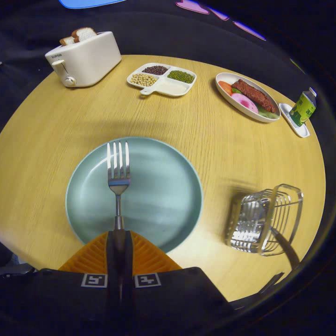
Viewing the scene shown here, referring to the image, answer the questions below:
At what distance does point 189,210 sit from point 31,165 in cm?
33.3

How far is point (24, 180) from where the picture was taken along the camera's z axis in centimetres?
21.9

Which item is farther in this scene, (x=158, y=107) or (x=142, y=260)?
(x=158, y=107)

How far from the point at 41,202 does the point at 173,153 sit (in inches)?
10.43

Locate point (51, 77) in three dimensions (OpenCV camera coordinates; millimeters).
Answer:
(-412, -435, 372)

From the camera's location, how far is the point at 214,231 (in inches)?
8.56

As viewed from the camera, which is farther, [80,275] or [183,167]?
[183,167]

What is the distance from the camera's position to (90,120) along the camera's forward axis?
0.284 metres

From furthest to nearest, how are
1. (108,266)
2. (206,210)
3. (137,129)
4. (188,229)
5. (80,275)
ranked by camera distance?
1. (137,129)
2. (206,210)
3. (188,229)
4. (108,266)
5. (80,275)

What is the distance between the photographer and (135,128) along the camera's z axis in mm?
280

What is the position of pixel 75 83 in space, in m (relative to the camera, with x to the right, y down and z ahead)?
(-0.222, -0.273, 0.296)

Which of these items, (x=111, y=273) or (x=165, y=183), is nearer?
(x=111, y=273)

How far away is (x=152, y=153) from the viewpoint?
0.250 metres

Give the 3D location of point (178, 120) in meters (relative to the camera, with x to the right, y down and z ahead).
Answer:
(0.025, -0.106, 0.292)

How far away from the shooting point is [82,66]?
9.71 inches

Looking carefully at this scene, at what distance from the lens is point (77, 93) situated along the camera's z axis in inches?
12.72

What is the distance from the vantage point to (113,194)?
223 mm

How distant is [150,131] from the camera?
279mm

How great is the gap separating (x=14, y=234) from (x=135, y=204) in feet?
0.937

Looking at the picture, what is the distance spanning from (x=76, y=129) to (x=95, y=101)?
0.327ft

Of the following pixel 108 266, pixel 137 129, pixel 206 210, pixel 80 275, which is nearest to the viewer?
pixel 80 275

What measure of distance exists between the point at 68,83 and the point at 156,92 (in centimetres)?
24.1

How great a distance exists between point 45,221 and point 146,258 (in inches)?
9.22
